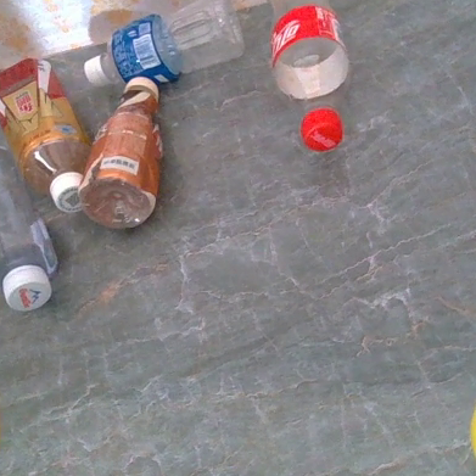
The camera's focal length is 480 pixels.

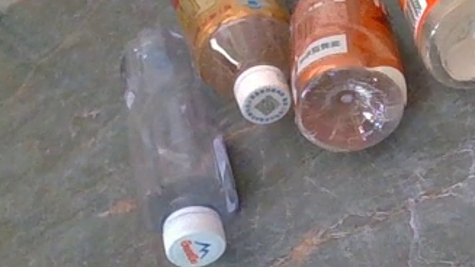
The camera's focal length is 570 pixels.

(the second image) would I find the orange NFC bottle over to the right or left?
right
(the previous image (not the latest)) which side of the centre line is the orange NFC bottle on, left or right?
left
